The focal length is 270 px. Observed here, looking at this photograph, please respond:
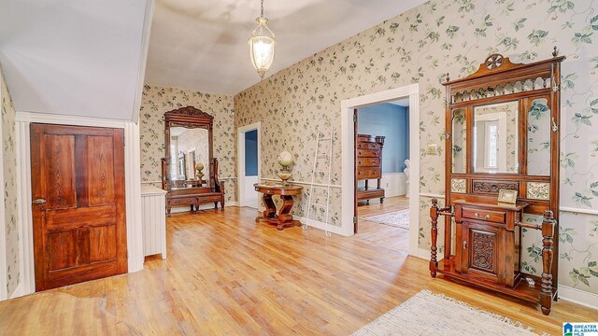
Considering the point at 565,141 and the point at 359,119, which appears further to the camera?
the point at 359,119

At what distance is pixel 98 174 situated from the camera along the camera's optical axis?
8.90 ft

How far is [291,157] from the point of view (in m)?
5.11

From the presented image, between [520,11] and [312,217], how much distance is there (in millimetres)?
3719

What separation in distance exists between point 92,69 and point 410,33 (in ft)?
10.8

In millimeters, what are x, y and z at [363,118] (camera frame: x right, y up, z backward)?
(1701, 1329, -7125)

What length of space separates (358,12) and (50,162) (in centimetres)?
364

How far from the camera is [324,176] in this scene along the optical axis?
4.52 m

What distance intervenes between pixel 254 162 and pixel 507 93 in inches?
268

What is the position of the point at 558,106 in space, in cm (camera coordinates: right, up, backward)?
(205, 48, -212)

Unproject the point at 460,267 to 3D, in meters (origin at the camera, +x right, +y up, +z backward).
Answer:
(1.50, -0.92, -2.49)

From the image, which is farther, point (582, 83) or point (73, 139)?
point (73, 139)

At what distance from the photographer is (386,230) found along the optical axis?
4434mm

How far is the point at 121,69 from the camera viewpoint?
218 centimetres

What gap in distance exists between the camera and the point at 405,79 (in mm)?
3291

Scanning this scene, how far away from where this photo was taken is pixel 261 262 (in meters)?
3.10

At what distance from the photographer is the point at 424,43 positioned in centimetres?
310

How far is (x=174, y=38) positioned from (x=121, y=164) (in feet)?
6.77

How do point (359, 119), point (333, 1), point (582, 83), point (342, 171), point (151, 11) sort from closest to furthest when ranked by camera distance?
point (151, 11), point (582, 83), point (333, 1), point (342, 171), point (359, 119)

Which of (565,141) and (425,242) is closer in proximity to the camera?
(565,141)

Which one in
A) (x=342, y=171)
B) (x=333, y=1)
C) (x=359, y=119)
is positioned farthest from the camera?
(x=359, y=119)

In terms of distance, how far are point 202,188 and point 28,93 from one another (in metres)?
4.34

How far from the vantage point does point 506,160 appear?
8.05 feet
